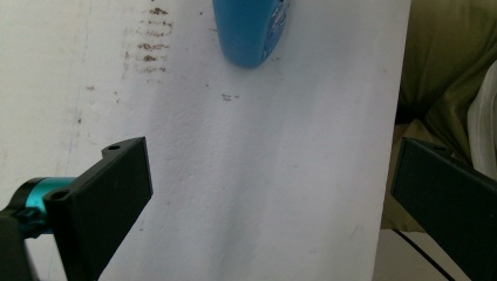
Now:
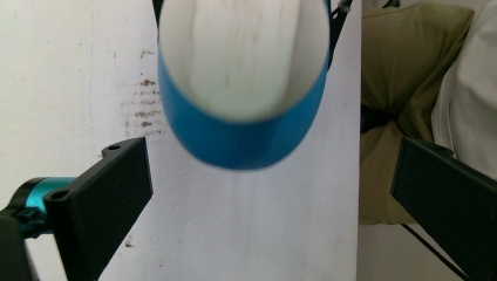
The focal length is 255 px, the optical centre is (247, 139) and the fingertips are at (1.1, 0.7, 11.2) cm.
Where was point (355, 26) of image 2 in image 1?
out of view
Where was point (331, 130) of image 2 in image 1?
[364, 96]
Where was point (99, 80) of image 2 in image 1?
[102, 0]
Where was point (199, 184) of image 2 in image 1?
[202, 138]
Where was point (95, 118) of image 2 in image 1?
[90, 44]
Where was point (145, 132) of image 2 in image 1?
[147, 68]
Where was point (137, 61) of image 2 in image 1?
out of view
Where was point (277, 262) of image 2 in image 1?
[281, 244]
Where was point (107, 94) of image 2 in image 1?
[109, 17]
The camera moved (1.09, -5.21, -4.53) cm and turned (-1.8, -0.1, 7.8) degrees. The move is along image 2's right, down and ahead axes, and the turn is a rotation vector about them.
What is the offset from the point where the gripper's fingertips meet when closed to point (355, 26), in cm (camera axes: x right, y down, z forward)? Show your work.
Match in image 1: out of view, so can't triangulate
Depth: about 28.5 cm
Right of the camera: about 12.3 cm
Down from the camera: about -12.8 cm
Offset = (right, down, depth) - fingertips = (12.3, -12.8, 28.5) - (1.1, 0.7, 11.2) = (11.2, -13.5, 17.3) cm
Is that point where the fingertips would close? no
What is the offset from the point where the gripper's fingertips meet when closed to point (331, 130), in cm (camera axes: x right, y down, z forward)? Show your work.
Match in image 1: (364, 96)
Lens distortion: small
Corrected for the turn = (364, 96) rotated by (1.8, 0.1, -7.8) degrees = (358, 72)
Parallax in y = 72 - 130 = -58 px
Pixels from centre = 72 - 139 = -67 px
Depth = (focal length * move down - pixels from centre * move ahead) / parallax = (255 * (-5.21) - (-67) * (-4.53)) / (-58) = (-1328.55 - 303.51) / (-58) = -1632.06 / (-58) = 28.1 cm
Right of the camera = (x - centre x) * depth / focal length = (331 - 247) * 28.1 / 255 = 9.3 cm
Down from the camera = (y - centre y) * depth / focal length = (130 - 139) * 28.1 / 255 = -1.0 cm
Offset = (right, down, depth) - fingertips = (9.3, -1.0, 28.1) - (1.1, 0.7, 11.2) = (8.2, -1.7, 16.9) cm
Is that point where the fingertips would close? no
